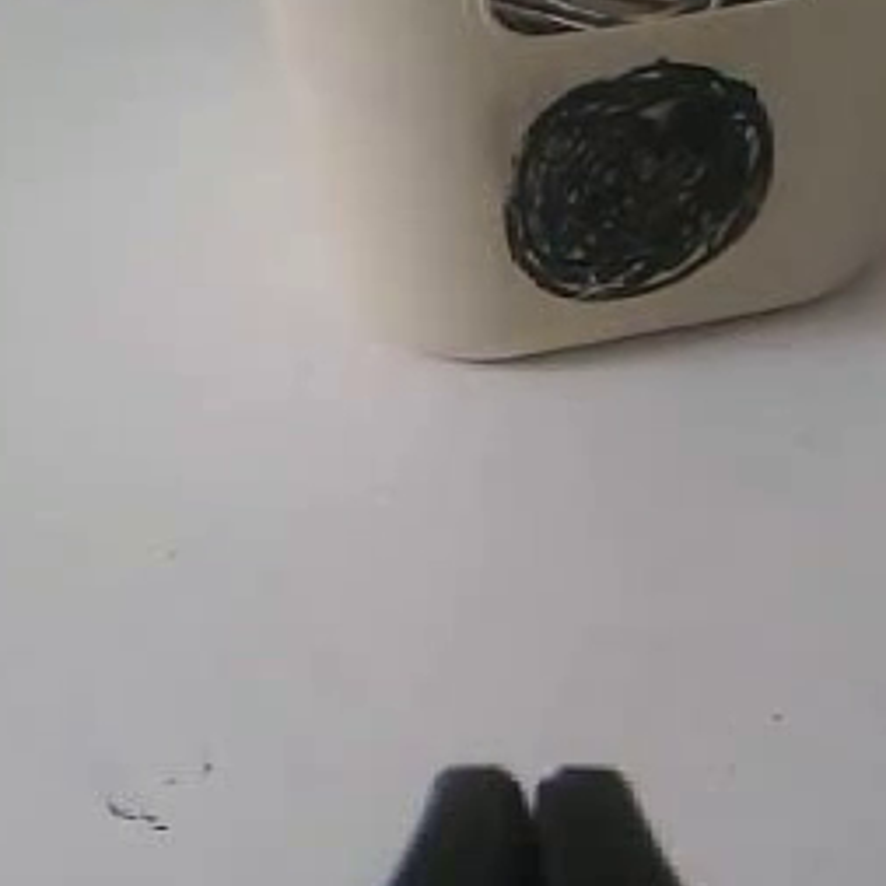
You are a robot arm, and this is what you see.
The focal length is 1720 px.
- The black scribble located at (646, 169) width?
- Looks like 7 cm.
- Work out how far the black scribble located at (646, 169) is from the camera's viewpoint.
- Estimated at 41 cm.
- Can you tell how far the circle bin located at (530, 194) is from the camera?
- It's roughly 40 cm from the lens.
